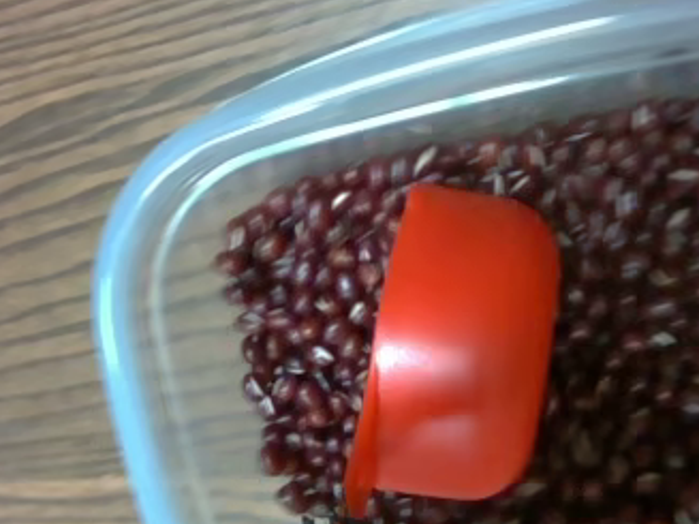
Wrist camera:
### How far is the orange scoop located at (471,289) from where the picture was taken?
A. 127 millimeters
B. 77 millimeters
A. 127 millimeters

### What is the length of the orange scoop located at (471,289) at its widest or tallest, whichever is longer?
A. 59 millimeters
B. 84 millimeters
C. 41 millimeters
A. 59 millimeters

